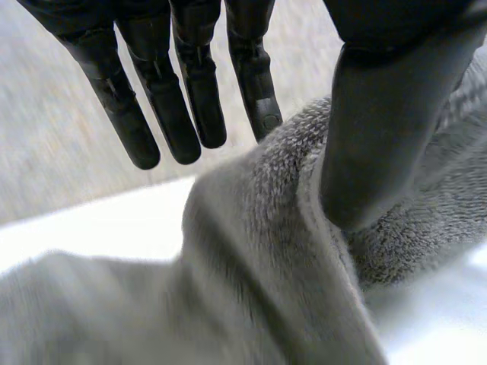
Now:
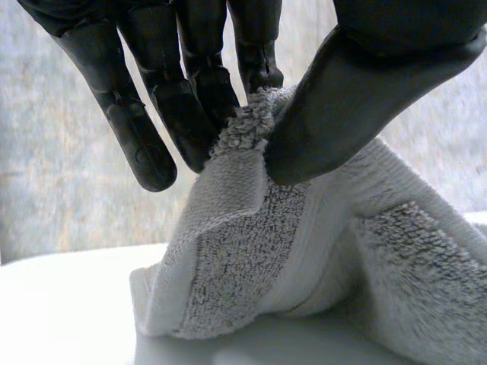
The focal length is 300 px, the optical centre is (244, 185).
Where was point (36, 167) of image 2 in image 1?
out of view
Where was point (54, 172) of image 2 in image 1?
out of view
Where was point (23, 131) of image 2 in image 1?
out of view
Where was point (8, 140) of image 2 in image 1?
out of view
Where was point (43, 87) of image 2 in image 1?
out of view
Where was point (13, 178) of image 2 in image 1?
out of view
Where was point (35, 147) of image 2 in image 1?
out of view
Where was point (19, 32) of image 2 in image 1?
out of view
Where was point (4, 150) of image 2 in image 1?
out of view
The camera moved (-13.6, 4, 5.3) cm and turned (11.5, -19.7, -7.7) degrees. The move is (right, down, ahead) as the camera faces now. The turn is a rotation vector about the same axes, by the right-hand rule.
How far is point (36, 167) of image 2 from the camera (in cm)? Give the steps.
In image 1: out of view, so can't triangulate
Depth ≈ 47.5 cm
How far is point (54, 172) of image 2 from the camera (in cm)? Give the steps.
In image 1: out of view, so can't triangulate
Depth ≈ 48.2 cm
